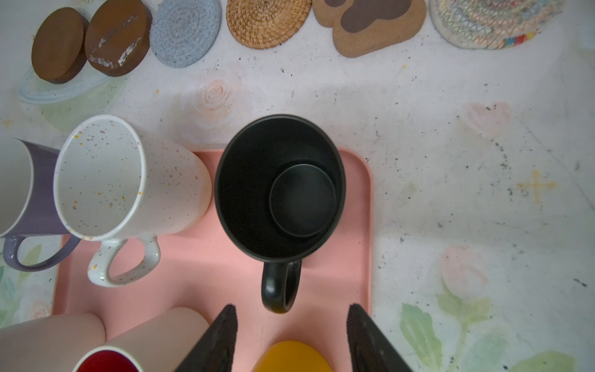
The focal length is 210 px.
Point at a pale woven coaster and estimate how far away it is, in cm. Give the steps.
Pixel: (263, 22)
Edges: (227, 24), (302, 24)
Apparent size = 302 - 227 = 75 px
Actual size ~ 9.3 cm
Distance from the camera = focal length * actual size / apparent size = 210 * 9.3 / 75 = 26.0 cm
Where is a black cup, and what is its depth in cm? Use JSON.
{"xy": [279, 180], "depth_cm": 21.8}
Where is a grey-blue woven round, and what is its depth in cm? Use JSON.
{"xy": [187, 22], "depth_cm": 26.7}
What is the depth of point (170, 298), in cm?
23.7
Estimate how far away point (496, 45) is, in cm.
18.7
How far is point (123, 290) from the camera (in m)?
0.254
